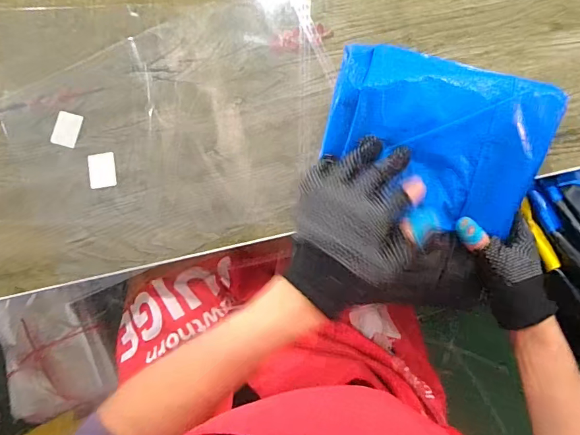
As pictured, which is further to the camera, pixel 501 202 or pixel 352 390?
pixel 501 202

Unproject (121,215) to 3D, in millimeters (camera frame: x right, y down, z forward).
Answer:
(-191, -4, 489)

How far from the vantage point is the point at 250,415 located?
0.290 metres

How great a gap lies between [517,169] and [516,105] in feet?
0.194

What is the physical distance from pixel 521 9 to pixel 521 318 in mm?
335

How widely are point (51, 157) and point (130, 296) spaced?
0.189 m

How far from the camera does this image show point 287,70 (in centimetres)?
47.3

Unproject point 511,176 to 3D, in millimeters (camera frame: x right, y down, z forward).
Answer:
(208, -39, 380)

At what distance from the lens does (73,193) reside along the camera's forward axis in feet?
1.616

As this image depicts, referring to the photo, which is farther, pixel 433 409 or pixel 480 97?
pixel 433 409

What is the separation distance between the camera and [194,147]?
19.10 inches

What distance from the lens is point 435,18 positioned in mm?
457

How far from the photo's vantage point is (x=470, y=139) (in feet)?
1.221

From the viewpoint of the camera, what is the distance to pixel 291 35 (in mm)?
475

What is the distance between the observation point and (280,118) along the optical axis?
47.0 cm

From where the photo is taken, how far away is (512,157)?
14.76 inches

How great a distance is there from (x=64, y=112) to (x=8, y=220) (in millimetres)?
141

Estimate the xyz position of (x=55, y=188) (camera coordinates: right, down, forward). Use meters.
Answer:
(-0.269, -0.034, 0.496)

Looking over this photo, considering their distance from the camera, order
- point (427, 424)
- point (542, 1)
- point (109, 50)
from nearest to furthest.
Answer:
point (427, 424) → point (542, 1) → point (109, 50)

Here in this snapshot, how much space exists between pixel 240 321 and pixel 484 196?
0.251 m

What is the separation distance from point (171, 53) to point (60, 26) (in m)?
0.140

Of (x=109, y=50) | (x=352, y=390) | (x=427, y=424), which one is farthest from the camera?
(x=109, y=50)
